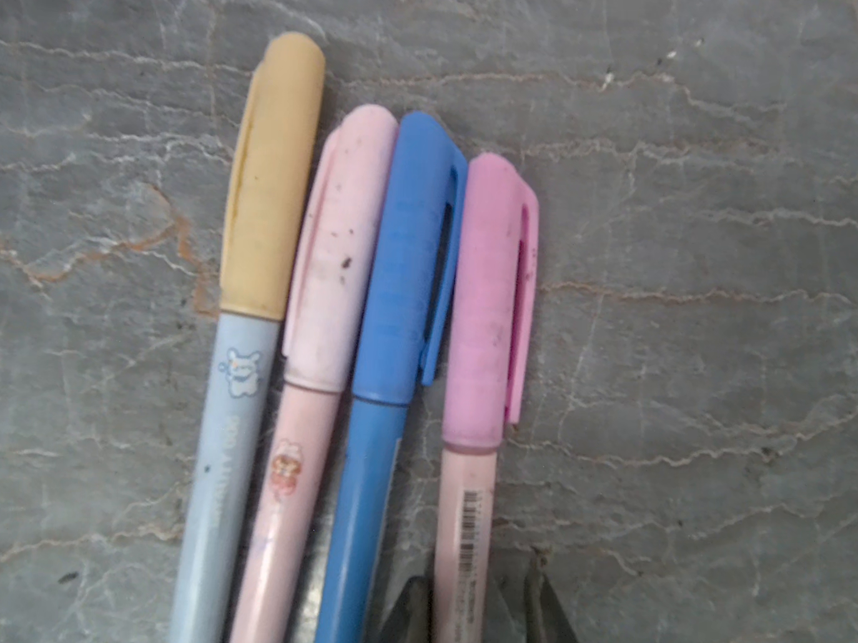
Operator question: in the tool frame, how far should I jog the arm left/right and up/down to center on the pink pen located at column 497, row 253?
right: 0.6 cm, up: 6.6 cm
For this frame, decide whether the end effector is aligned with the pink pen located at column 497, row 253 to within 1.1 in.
no
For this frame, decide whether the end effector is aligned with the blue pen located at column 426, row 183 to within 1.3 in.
no
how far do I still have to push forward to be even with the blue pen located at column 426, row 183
~3.5 cm
